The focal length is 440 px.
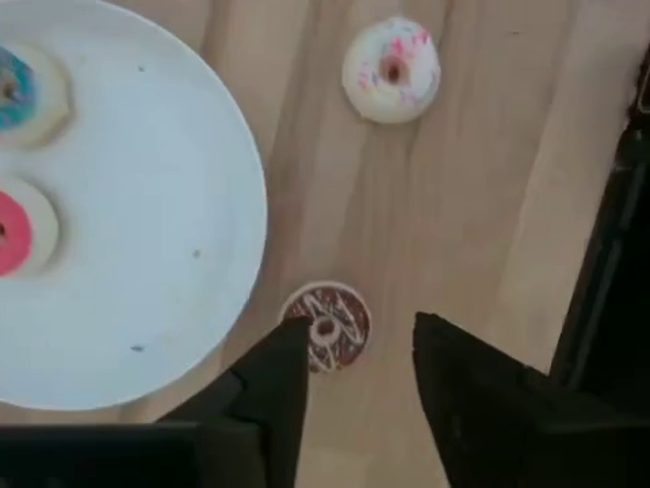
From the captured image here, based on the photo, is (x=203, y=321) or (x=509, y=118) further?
(x=509, y=118)

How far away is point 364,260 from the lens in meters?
0.245

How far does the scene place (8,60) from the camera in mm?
201

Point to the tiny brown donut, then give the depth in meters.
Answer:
(327, 326), 0.233 meters

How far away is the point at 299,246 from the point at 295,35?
4.34 inches

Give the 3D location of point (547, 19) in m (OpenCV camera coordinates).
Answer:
(0.122, -0.123, 0.242)

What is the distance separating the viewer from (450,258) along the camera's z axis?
25.0 centimetres

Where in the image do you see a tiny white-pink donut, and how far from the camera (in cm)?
(392, 71), 21.8 cm

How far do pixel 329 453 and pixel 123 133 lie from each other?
8.25 inches

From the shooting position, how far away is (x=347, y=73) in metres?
0.220

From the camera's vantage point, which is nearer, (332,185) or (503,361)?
(503,361)

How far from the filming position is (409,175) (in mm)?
243

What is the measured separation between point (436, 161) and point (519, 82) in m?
0.064

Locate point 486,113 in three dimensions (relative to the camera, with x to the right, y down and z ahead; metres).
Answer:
(0.089, -0.072, 0.243)

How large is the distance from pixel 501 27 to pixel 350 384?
8.44 inches

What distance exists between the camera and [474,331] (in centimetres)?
25.6

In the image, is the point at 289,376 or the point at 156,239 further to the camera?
the point at 156,239

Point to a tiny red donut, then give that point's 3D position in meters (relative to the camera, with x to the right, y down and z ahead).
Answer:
(0, 227), at (-0.158, -0.008, 0.209)

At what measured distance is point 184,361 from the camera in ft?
0.722

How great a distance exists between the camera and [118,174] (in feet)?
0.724
